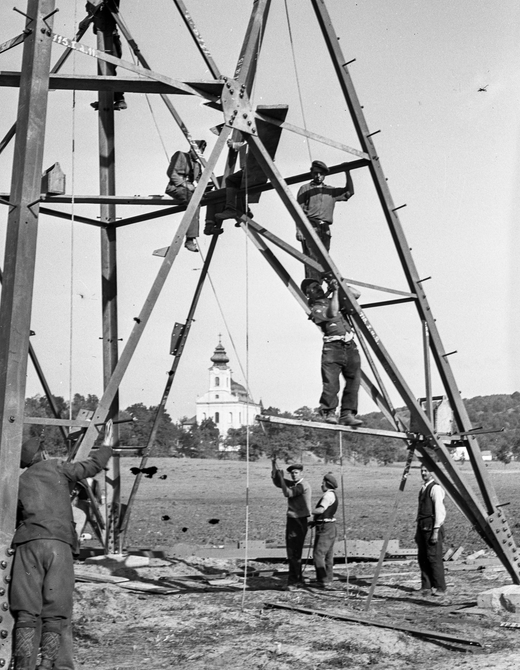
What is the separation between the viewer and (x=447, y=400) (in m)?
11.6

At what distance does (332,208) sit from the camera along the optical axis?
11.9 meters

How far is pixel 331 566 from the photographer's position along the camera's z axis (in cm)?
1286

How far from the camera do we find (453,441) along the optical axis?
11.7 m

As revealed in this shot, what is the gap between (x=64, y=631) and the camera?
6.83 meters

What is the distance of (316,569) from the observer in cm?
1265

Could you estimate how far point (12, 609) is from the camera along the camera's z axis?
6.45m

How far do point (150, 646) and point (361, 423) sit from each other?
3.50m

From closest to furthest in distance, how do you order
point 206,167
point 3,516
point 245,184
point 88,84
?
point 3,516
point 88,84
point 206,167
point 245,184

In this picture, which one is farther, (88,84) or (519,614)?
(519,614)

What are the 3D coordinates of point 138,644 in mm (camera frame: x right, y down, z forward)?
(-1183, 3004, 8843)

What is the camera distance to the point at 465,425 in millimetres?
11540

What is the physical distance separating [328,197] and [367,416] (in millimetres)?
47968

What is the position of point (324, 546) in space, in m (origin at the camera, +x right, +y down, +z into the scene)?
(0.90, 2.94, 12.69)

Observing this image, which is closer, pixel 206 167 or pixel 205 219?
pixel 206 167

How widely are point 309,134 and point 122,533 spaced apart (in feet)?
22.9

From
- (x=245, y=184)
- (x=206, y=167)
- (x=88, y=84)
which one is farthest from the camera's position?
(x=245, y=184)

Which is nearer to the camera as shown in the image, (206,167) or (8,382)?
(8,382)

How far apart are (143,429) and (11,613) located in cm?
4210

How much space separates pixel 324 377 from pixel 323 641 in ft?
10.5

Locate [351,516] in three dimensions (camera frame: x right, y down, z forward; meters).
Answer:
(2.81, 5.60, 28.11)

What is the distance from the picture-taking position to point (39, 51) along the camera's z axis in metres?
7.12

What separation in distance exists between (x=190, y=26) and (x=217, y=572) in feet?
25.8
